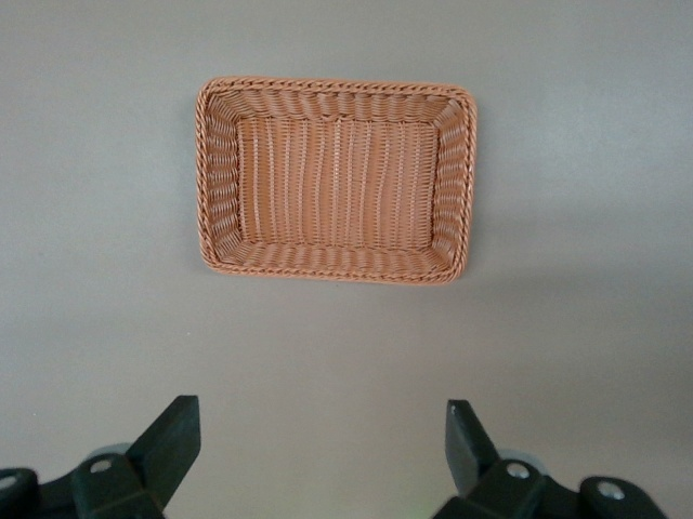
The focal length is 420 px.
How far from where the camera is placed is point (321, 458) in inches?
25.92

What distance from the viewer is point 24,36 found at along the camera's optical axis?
563 millimetres

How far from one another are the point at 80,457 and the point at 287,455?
33.9cm

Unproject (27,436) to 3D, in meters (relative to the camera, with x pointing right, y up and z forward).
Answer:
(-0.519, -0.278, 0.671)

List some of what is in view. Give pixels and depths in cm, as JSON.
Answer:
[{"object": "brown wicker basket", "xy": [222, 173], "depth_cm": 55.7}]

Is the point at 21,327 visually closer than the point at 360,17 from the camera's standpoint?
No

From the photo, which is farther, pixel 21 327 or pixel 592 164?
pixel 21 327

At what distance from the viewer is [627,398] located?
620 millimetres

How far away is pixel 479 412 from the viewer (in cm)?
63.4

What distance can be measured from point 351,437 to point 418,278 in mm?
288

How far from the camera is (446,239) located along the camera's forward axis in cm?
55.8

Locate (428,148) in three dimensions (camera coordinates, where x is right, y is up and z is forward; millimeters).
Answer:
(105, 156, 564)

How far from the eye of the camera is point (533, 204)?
0.577 meters

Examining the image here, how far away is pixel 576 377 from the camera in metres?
0.618

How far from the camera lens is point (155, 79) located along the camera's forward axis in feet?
1.857

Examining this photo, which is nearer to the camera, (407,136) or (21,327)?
(407,136)

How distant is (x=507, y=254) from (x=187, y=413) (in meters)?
0.533

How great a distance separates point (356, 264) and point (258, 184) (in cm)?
17.7
